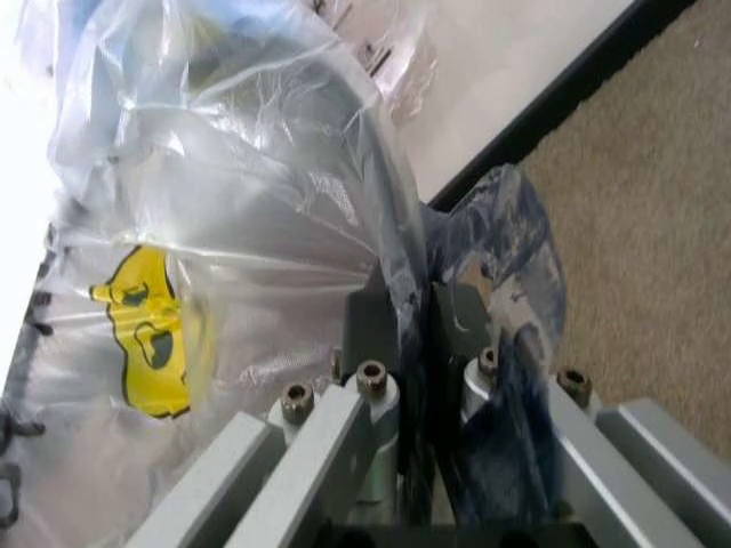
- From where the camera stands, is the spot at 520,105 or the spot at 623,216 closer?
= spot at 623,216
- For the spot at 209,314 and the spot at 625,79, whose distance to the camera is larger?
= spot at 625,79
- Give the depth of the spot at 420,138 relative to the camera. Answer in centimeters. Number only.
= 49.2
